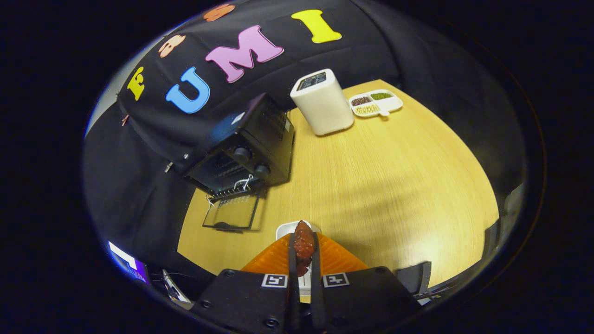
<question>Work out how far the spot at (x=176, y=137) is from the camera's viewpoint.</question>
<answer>789 mm</answer>
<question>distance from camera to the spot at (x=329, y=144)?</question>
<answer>397 mm</answer>
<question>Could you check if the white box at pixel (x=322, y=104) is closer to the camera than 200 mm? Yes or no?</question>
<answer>no</answer>
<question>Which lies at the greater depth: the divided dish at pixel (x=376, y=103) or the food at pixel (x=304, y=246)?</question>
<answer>the divided dish</answer>
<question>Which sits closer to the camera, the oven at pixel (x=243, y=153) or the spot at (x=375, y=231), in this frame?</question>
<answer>the spot at (x=375, y=231)</answer>
